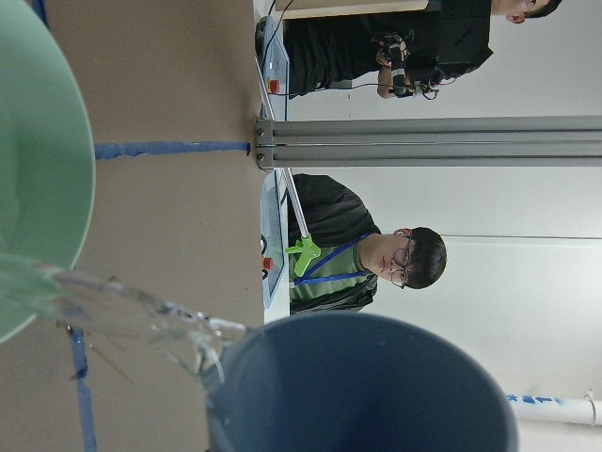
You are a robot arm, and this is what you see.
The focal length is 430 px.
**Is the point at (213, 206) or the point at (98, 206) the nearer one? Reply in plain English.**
Going with the point at (98, 206).

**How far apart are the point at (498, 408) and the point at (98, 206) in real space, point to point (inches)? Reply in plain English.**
They're about 9.3 in apart.

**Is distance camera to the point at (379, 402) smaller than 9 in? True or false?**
true

